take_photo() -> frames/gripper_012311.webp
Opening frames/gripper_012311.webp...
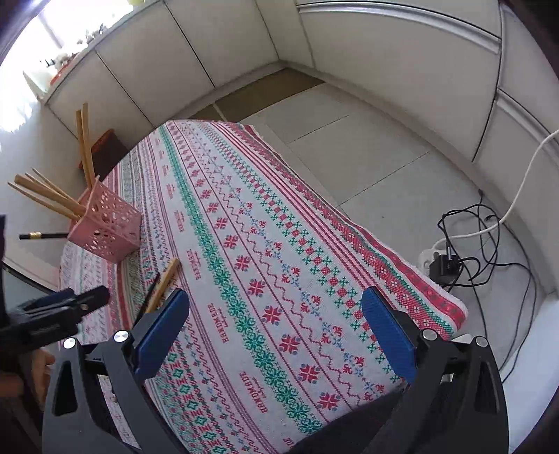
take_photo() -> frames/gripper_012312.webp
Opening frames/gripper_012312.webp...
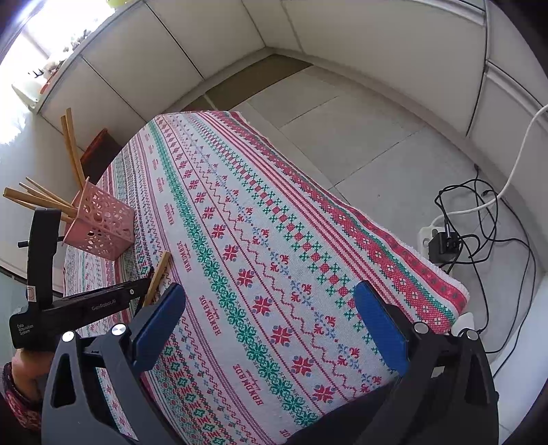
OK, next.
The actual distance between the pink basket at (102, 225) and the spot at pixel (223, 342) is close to 21.2 cm.
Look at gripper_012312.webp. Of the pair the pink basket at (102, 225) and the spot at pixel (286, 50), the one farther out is the spot at pixel (286, 50).
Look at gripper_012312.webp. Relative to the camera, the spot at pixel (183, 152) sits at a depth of 29.6 cm.
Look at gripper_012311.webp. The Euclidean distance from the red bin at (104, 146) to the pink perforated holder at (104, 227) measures 82.3 cm.
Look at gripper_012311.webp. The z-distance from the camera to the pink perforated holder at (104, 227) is 20.6 cm.
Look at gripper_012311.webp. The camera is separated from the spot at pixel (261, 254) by 19.6 cm.
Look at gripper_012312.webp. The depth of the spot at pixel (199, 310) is 17.8 cm.
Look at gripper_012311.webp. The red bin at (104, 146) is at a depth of 68.4 cm.
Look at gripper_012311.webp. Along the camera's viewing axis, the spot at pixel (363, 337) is 13.6 cm out.
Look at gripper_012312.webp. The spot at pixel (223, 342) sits 15.7 cm from the camera.
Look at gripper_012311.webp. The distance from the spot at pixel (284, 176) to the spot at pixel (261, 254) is 9.6 cm.
